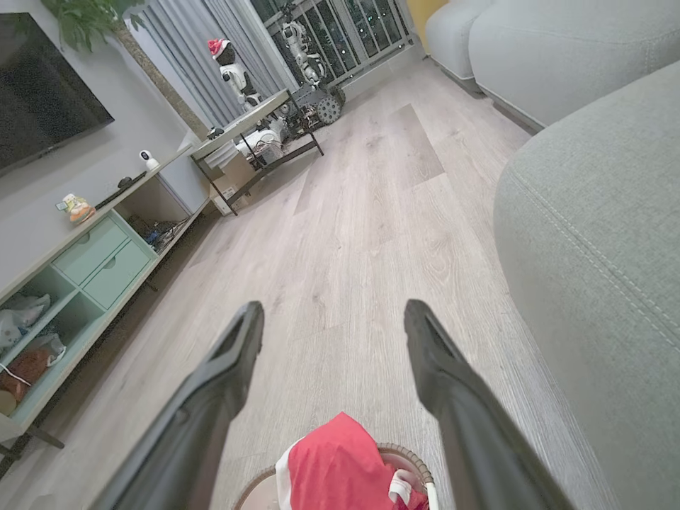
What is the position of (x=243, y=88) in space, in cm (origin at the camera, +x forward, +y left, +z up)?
(318.5, 87.8, 150.8)

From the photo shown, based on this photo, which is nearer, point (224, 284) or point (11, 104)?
point (224, 284)

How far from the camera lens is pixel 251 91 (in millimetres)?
3298

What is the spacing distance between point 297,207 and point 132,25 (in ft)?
9.035

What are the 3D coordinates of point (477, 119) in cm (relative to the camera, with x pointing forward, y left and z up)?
(155.5, -59.8, 59.1)

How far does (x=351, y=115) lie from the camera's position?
9.951 feet

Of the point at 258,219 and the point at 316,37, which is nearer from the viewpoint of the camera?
the point at 258,219

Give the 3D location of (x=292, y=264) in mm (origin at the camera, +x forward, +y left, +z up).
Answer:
(1379, 184, -40)

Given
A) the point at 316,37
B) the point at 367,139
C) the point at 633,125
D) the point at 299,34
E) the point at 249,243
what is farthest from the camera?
the point at 316,37

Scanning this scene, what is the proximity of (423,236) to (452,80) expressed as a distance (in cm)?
163.1

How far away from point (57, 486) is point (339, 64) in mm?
4010

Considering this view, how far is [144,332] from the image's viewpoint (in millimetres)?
1647

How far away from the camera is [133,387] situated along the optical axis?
4.222 ft

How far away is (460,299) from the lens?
80.5cm

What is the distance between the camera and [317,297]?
111.1 cm

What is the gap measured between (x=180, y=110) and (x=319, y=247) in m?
2.208

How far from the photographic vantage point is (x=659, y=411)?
0.213 metres

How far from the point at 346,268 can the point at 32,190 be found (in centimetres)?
178.9

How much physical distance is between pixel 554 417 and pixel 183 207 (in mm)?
2238

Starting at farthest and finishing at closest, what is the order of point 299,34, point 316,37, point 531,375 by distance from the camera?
point 316,37 → point 299,34 → point 531,375

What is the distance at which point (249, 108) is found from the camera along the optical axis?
327.6cm

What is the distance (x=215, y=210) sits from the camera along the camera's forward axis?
2.882 meters

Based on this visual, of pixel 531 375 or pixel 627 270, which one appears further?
pixel 531 375
